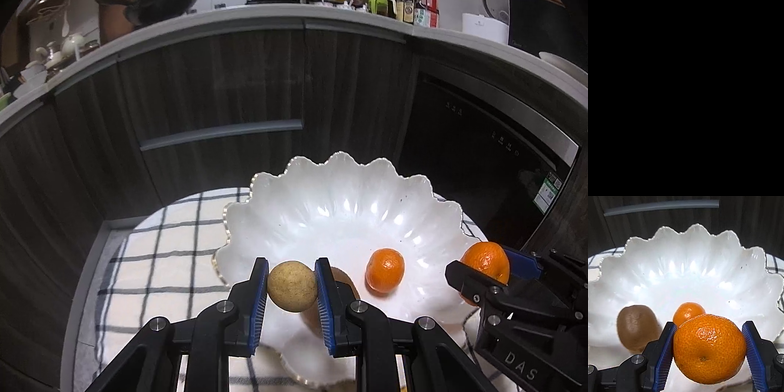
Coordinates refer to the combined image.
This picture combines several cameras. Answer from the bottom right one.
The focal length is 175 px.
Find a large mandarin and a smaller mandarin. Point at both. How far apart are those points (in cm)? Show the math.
Large mandarin: at (710, 349), depth ≈ 9.1 cm
Smaller mandarin: at (688, 312), depth ≈ 20.8 cm
Difference across the image ≈ 2.6 cm
Depth difference = 20.8 − 9.1 = 11.7 cm
Distance = √(difference across the image² + depth difference²) = √(2.6² + 11.7²) = 12.0 cm
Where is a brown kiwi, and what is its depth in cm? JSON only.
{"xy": [634, 326], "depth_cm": 19.2}
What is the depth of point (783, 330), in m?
0.16
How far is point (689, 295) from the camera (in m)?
0.28
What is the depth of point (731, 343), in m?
0.09
